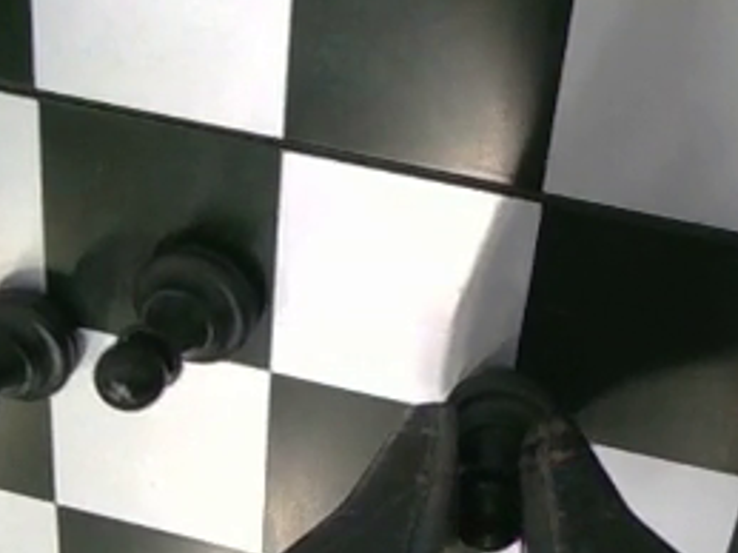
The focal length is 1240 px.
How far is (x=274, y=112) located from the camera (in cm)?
14.7

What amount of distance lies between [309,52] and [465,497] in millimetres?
54

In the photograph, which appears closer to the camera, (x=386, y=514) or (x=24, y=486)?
(x=386, y=514)

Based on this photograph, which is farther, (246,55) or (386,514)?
(246,55)

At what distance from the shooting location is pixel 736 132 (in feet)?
0.433

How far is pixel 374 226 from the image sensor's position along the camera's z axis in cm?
15.0

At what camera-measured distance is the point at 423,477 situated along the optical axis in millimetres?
113

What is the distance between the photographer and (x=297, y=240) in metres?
0.154

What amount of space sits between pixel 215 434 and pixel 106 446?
1.7 cm

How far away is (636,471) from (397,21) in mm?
64

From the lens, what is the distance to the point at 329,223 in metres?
0.152

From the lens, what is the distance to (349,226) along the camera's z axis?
0.151 meters

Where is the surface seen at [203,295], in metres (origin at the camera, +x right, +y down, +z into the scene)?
(-0.020, 0.002, 0.155)

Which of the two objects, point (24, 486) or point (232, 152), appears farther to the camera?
point (24, 486)

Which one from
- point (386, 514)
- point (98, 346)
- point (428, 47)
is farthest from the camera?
point (98, 346)

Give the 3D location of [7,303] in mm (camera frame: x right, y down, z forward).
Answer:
(-47, 4, 167)

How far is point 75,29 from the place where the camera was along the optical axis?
0.149 metres

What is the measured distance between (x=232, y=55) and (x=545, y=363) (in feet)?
0.173

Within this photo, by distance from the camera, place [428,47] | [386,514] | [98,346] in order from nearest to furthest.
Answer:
[386,514]
[428,47]
[98,346]

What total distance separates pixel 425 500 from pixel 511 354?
48mm

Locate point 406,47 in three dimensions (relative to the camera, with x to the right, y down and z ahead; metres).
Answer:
(0.005, -0.026, 0.138)

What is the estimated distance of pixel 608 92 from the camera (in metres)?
0.134
